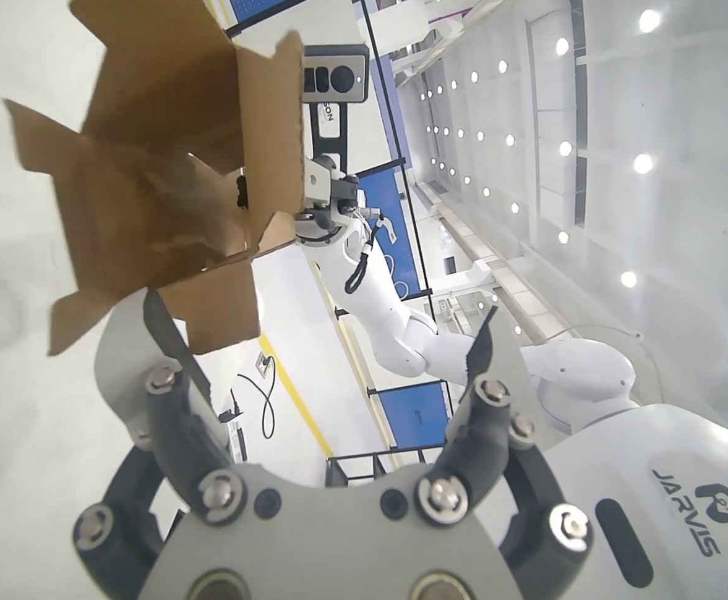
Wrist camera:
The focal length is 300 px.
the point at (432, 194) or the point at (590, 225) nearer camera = The point at (590, 225)
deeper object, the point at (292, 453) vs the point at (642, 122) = The point at (642, 122)
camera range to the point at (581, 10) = 3.19 meters
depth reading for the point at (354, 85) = 0.22 meters
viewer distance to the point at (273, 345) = 1.91 meters
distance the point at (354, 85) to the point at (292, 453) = 2.03 meters
